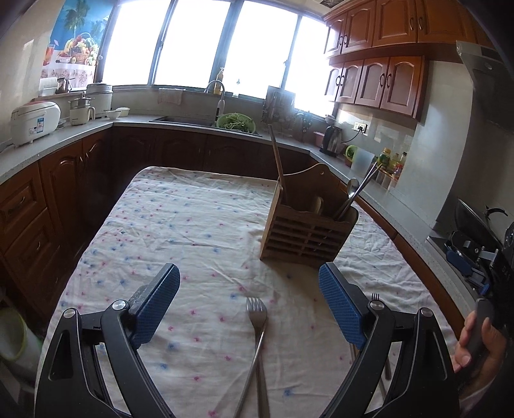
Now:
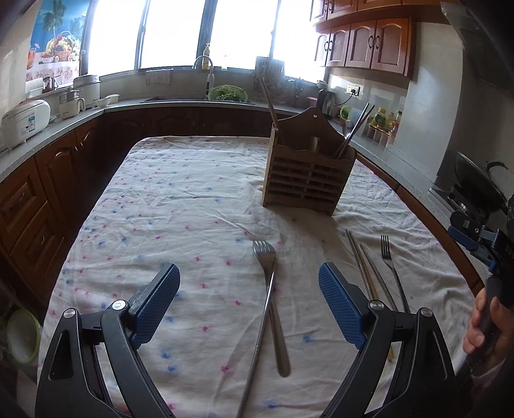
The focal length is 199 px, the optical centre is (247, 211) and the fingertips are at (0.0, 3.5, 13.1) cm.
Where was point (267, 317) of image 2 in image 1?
[253, 372]
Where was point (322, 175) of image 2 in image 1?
[321, 236]
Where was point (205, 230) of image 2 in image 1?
[202, 283]
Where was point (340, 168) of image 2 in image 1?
[340, 230]
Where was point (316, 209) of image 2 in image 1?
[312, 265]
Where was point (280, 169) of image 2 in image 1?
[281, 228]
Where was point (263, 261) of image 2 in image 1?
[254, 320]
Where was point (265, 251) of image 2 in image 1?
[258, 310]
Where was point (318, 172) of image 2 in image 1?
[318, 233]
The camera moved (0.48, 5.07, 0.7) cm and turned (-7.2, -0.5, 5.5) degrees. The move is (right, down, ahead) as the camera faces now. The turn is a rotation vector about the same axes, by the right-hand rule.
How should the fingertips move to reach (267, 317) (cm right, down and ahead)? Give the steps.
Same point in image 1: (253, 372)
Lens distortion: too large to triangulate
Estimated depth ~ 19.2 cm
Right of the camera ~ 2.2 cm
Down from the camera ~ 11.4 cm
Offset = (right, down, depth) - fingertips = (2.2, 11.4, 19.2) - (0.0, 3.5, 13.1) = (2.2, 7.9, 6.1) cm
Between the fingers? no
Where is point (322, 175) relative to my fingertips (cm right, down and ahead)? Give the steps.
Same point in image 1: (321, 236)
Lens distortion: too large to triangulate
Estimated depth ~ 32.1 cm
Right of the camera ~ 13.0 cm
Down from the camera ~ -6.1 cm
Offset = (right, down, depth) - fingertips = (13.0, -6.1, 32.1) - (0.0, 3.5, 13.1) = (13.0, -9.6, 19.0) cm
Between the fingers? no
